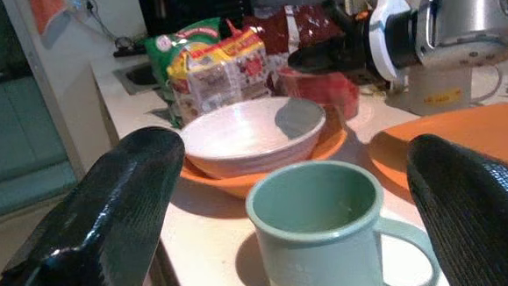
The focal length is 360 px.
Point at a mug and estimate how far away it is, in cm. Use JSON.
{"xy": [326, 249], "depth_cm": 19.9}
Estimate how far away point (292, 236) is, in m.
0.202
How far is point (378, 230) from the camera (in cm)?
20.6
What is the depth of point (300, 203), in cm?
26.7
